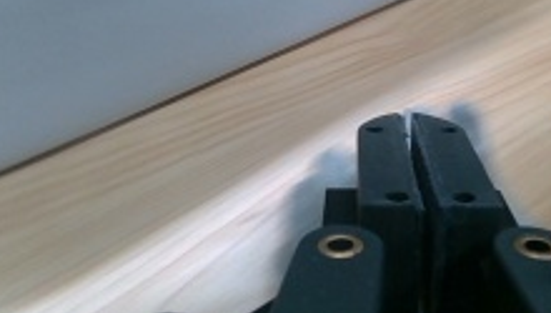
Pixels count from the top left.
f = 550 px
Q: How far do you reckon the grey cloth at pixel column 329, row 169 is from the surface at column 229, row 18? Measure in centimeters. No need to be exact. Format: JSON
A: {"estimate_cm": 6}
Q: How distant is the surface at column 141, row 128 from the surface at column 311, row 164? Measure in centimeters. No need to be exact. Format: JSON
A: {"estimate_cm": 6}
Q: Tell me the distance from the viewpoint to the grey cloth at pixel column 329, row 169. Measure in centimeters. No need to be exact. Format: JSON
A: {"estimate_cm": 19}
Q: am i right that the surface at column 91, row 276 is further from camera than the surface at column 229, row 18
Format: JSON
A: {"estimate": false}
